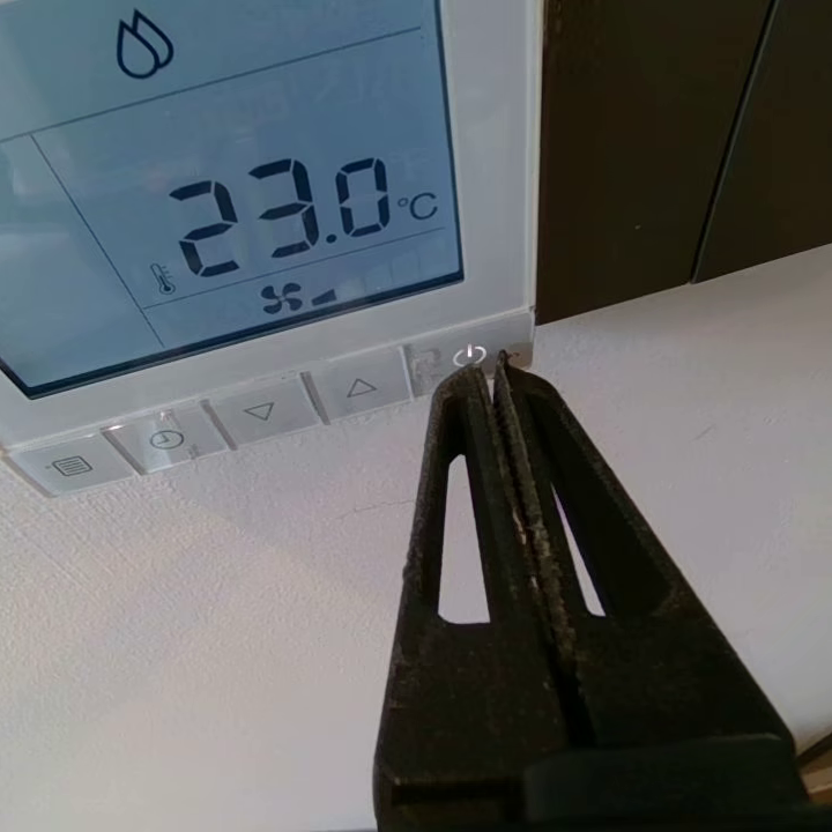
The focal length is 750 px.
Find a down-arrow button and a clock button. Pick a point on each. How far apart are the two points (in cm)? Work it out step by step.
Down-arrow button: pixel (259, 413), depth ~ 11.5 cm
Clock button: pixel (166, 439), depth ~ 11.5 cm
Difference across the image ~ 1.5 cm
Depth difference = 11.5 - 11.5 = 0.0 cm
Total distance = sqrt(difference across the image**2 + depth difference**2) = sqrt(1.5**2 + 0.0**2) = 1.5 cm
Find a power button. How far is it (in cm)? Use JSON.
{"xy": [470, 357], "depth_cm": 11.4}
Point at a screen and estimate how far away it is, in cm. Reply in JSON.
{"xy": [130, 197], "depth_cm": 8.0}
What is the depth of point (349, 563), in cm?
20.8
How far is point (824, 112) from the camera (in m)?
0.10
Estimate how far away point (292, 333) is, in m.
0.10
